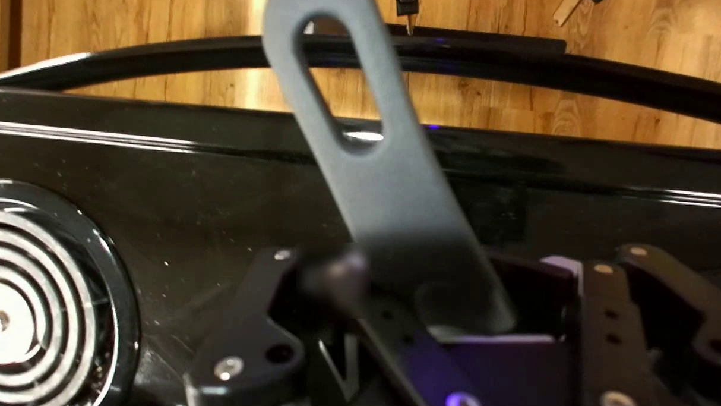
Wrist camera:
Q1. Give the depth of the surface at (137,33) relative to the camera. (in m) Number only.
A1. 1.250

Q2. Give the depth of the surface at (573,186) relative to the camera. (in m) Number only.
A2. 0.229

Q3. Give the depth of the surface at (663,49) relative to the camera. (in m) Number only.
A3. 1.011

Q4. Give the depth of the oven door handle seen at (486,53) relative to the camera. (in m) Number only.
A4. 0.290

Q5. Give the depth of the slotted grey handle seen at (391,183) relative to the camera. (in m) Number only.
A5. 0.110

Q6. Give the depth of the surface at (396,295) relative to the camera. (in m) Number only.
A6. 0.119

